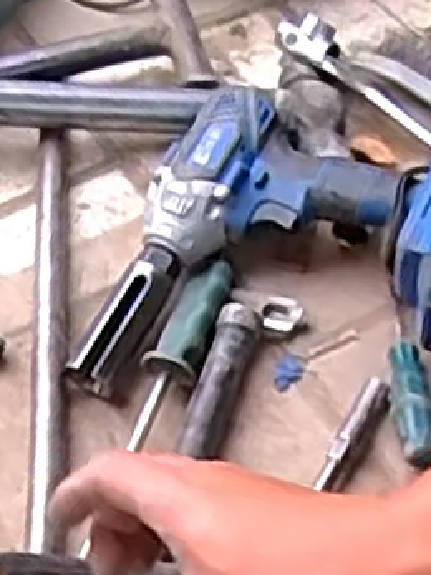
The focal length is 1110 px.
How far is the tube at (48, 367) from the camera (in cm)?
66.3
